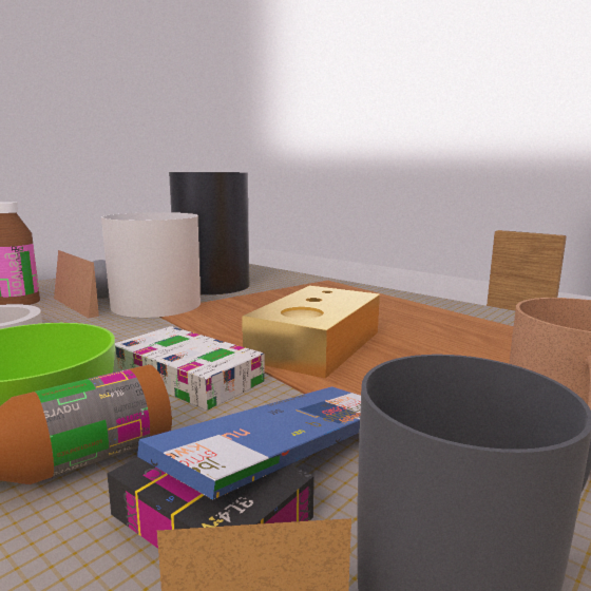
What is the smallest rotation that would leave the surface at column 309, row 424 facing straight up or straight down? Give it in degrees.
11°

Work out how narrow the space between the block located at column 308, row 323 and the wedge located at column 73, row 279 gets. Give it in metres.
0.25 m

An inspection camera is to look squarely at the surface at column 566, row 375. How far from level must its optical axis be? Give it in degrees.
0°

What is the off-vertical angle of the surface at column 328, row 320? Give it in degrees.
90°

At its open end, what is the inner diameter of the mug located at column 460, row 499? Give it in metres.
0.08 m

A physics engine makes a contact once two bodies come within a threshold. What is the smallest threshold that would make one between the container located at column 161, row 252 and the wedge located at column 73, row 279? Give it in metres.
0.02 m

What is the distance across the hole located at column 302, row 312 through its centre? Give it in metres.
0.04 m

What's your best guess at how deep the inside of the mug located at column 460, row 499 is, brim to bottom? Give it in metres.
0.09 m

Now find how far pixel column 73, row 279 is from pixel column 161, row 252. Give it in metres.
0.15 m

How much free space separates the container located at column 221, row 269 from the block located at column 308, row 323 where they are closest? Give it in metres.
0.19 m

